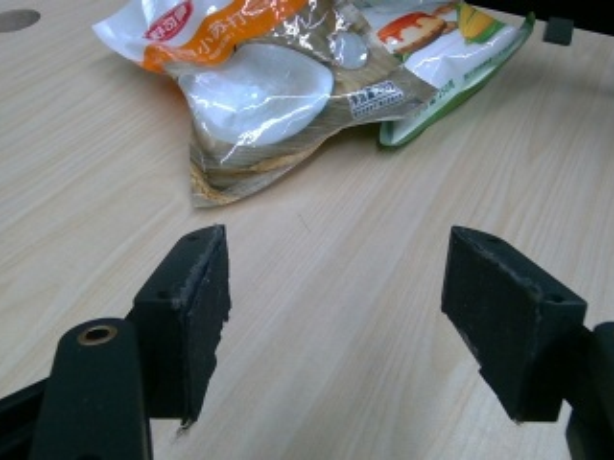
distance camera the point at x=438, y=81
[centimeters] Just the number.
25.7
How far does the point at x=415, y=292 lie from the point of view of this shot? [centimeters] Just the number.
19.2
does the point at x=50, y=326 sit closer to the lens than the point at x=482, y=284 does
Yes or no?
no
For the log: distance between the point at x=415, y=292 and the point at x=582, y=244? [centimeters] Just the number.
9.4
